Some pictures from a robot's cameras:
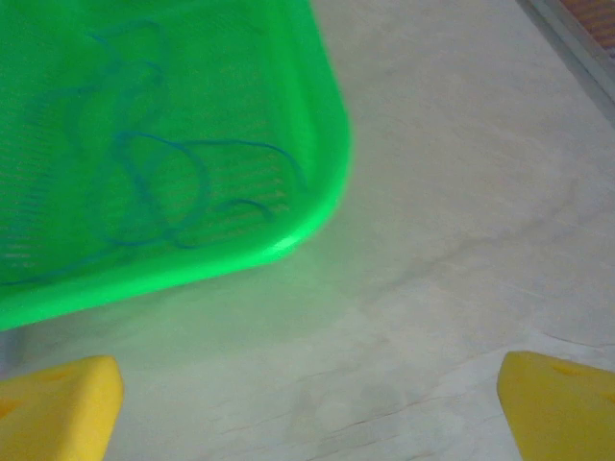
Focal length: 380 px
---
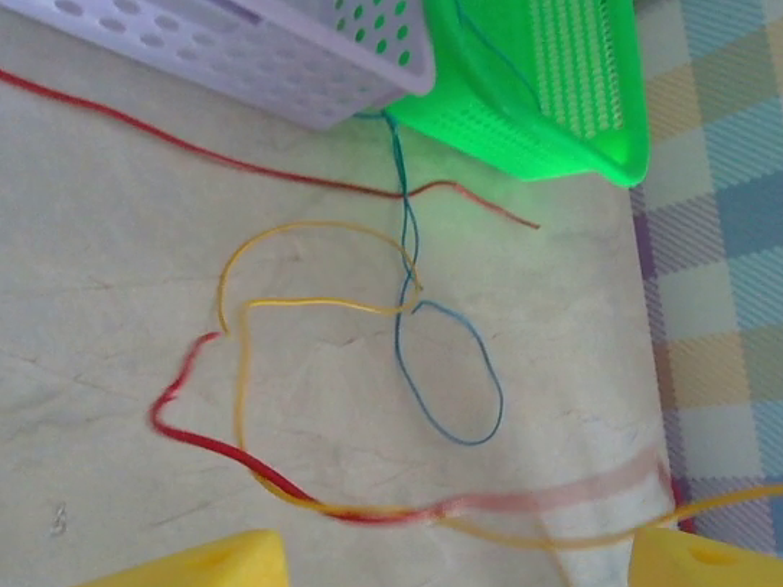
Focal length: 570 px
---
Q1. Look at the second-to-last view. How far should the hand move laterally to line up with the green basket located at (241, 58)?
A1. 60mm to the left.

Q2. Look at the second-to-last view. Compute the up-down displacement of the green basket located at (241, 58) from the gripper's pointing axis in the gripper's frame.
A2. 63mm up.

